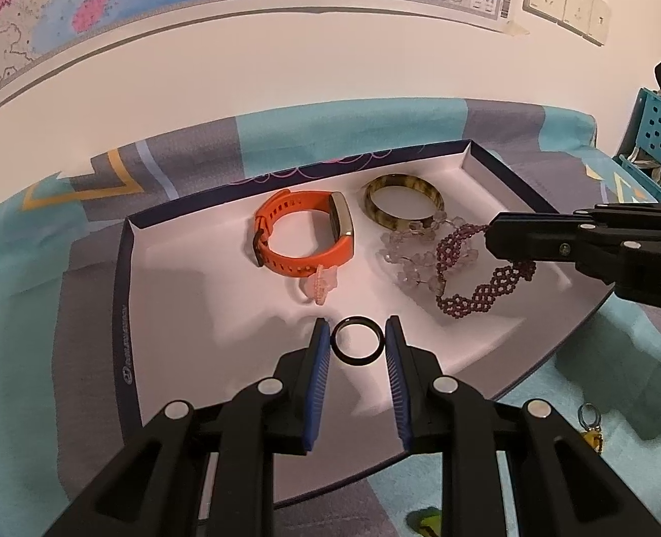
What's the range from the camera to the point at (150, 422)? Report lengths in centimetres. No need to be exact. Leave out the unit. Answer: 6
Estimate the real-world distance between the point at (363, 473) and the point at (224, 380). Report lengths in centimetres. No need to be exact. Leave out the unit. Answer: 8
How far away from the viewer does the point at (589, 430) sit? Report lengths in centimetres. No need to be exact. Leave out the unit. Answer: 12
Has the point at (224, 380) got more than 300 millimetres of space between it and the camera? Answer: no
